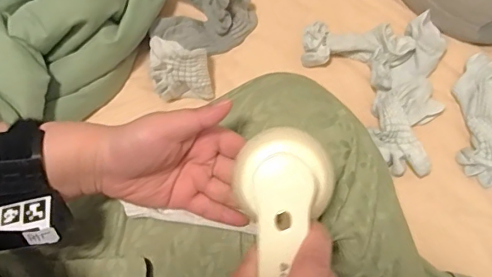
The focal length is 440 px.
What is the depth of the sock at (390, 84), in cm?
59.2
